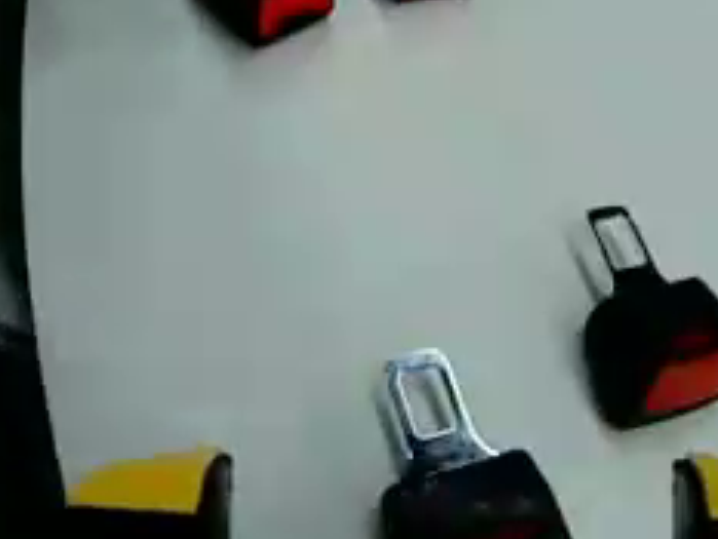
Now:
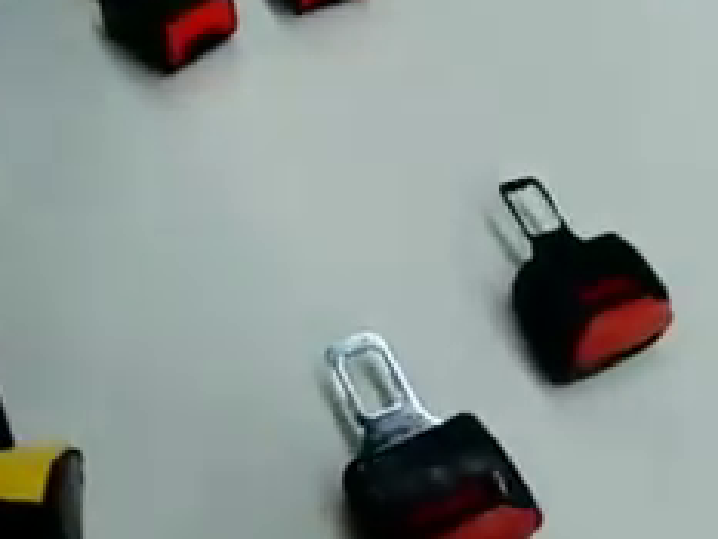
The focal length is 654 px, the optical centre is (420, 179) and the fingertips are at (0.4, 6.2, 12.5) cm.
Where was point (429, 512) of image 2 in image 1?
out of view
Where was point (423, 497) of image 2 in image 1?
[463, 530]
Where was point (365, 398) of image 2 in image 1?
[419, 419]
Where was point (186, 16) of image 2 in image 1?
out of view
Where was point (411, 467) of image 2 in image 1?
[456, 497]
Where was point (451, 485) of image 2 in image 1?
[493, 521]
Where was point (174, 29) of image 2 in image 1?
[267, 2]
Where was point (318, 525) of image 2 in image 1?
out of view
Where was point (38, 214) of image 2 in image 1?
[110, 186]
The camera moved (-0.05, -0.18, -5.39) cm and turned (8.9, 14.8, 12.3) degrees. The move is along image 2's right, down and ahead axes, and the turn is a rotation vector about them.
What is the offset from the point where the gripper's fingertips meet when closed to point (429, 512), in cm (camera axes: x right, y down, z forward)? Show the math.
In image 1: out of view, so can't triangulate
Depth ≈ 17.3 cm
Right of the camera ≈ 0.3 cm
Down from the camera ≈ 9.7 cm
Offset = (right, down, depth) - fingertips = (0.3, 9.7, 17.3) - (0.4, 6.2, 12.5) = (-0.1, 3.5, 4.8) cm
Between the fingers? no
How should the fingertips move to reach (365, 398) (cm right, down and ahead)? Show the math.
In image 1: (419, 419)
Lens distortion: too large to triangulate
Depth ≈ 22.0 cm
Right of the camera ≈ -1.9 cm
Down from the camera ≈ 7.7 cm
Offset = (right, down, depth) - fingertips = (-1.9, 7.7, 22.0) - (0.4, 6.2, 12.5) = (-2.3, 1.5, 9.5) cm
Between the fingers? no
